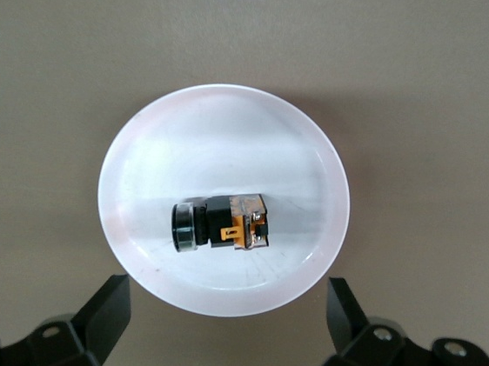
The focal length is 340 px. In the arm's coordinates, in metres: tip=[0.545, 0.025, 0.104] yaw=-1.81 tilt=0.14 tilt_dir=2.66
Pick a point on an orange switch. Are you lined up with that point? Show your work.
Orange switch: pixel (221, 223)
Going straight down, the gripper lands at: (240, 223)
Error right in the picture ≈ -0.013 m
Error up in the picture ≈ 0.000 m
Picture right, in the arm's axes = (cos(yaw), sin(yaw)) = (cos(-1.81), sin(-1.81)) = (-0.237, -0.972)
Picture up, in the arm's axes = (-sin(yaw), cos(yaw)) = (0.972, -0.237)
Move = error right × picture right + error up × picture up = -0.013 × (-0.237, -0.972) + 0.000 × (0.972, -0.237) = (0.003, 0.013) m
Goal = tip + move = (0.545, 0.025) + (0.003, 0.013) = (0.548, 0.038) m
Length of the move = √(0.003² + 0.013²) = 0.013 m
Lined up (within 0.02 m)? 0.013 < 0.02, so yes
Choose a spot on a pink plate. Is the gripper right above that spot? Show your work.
Pink plate: pixel (224, 157)
Going straight down, the gripper lands at: (240, 223)
Error right in the picture ≈ -0.015 m
Error up in the picture ≈ 0.039 m
Picture right, in the arm's axes = (cos(yaw), sin(yaw)) = (cos(-1.81), sin(-1.81)) = (-0.237, -0.972)
Picture up, in the arm's axes = (-sin(yaw), cos(yaw)) = (0.972, -0.237)
Move = error right × picture right + error up × picture up = -0.015 × (-0.237, -0.972) + 0.039 × (0.972, -0.237) = (0.041, 0.005) m
Goal = tip + move = (0.545, 0.025) + (0.041, 0.005) = (0.586, 0.030) m
Length of the move = √(0.041² + 0.005²) = 0.041 m
Lined up (within 0.02 m)? 0.041 ≥ 0.02, so no
